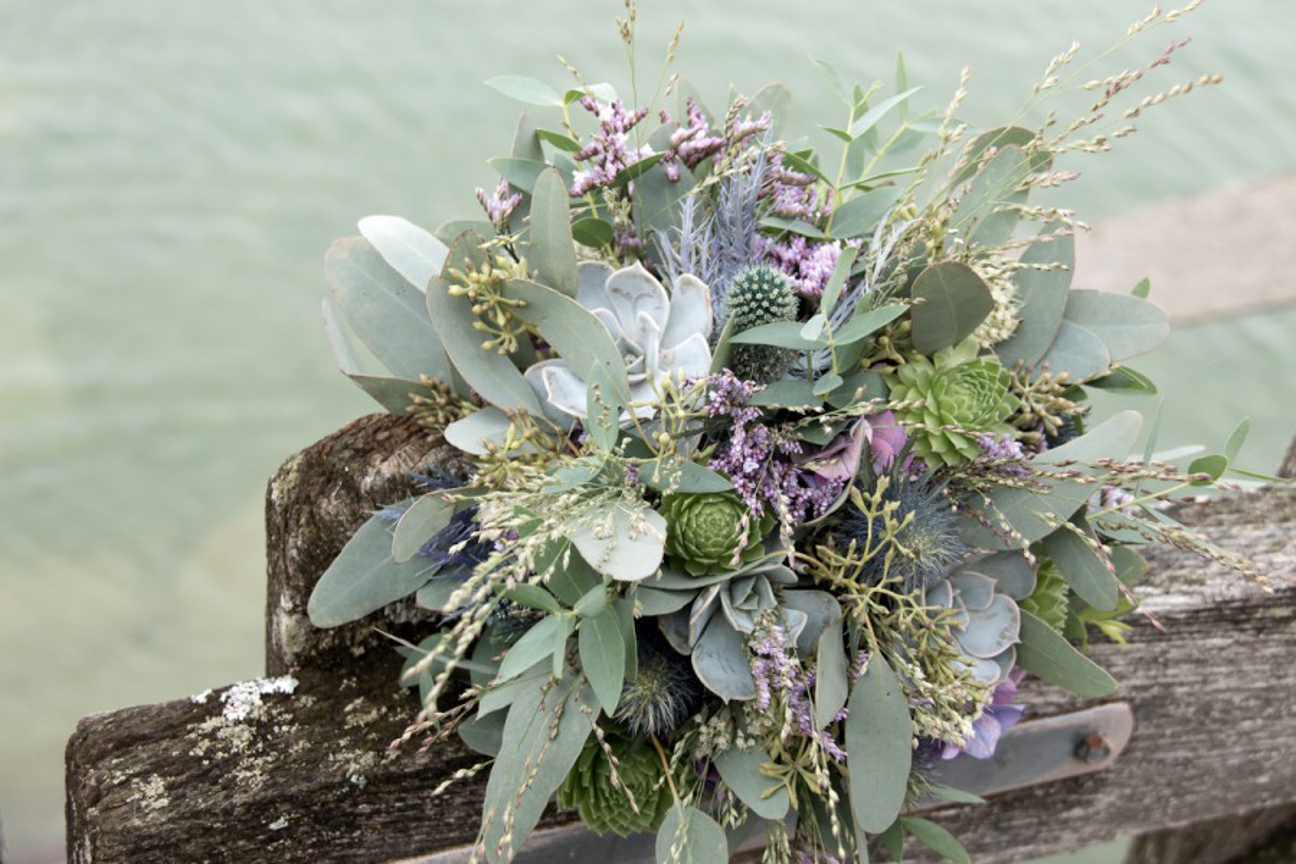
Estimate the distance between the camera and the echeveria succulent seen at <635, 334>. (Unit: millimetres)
563 millimeters

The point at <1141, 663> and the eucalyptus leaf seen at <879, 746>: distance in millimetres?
220 millimeters

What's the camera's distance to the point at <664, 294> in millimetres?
556 millimeters

